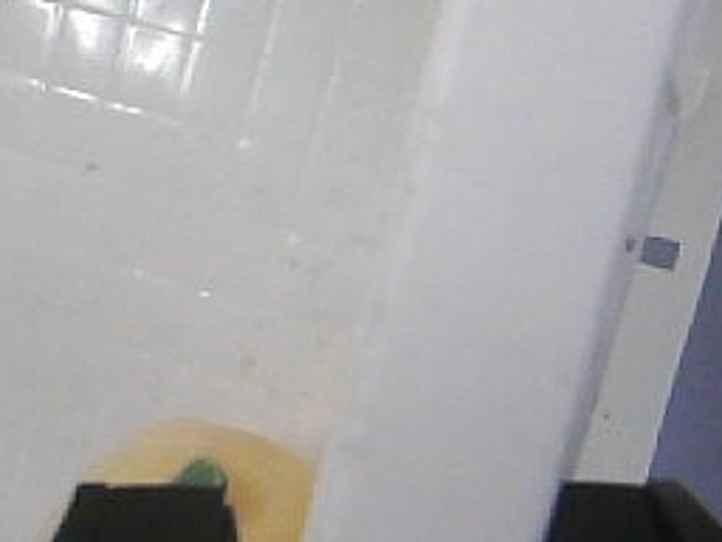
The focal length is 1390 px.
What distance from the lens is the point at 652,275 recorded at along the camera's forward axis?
334mm

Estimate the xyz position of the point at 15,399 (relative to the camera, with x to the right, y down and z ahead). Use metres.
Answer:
(-0.086, 0.032, 0.350)

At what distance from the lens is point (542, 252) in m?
0.084

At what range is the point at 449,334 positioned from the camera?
0.085 m

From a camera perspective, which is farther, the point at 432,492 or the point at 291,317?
the point at 291,317

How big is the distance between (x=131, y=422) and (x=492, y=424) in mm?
273

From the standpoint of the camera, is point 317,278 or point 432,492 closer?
point 432,492

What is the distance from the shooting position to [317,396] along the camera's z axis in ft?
1.149

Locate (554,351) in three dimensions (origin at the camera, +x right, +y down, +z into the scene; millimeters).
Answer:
(12, 5, 84)

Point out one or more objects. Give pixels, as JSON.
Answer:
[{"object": "yellow-orange plush toy", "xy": [274, 509]}]

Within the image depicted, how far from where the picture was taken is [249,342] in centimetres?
34.3

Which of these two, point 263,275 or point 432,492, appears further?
point 263,275

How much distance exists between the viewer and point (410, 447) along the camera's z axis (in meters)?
0.085

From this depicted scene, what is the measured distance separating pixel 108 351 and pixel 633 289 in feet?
0.419

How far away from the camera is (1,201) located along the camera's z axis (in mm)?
349

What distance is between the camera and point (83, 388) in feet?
1.132

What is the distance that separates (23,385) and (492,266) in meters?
0.281
